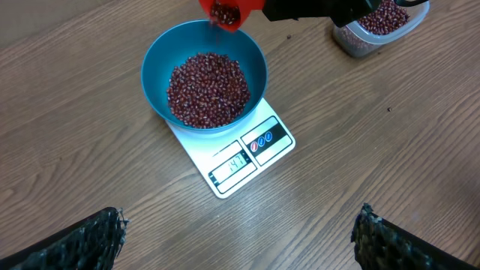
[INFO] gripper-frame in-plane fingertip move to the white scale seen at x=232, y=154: 12 millimetres left / 118 millimetres down.
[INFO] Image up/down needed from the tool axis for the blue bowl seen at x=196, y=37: Up.
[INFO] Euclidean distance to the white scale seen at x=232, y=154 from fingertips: 280 millimetres.
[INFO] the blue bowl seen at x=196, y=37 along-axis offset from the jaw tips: 323 millimetres.
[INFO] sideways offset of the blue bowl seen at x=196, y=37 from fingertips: 68 millimetres left.
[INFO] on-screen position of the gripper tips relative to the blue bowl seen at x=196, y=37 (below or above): Below.
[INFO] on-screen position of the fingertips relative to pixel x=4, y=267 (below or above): Above.
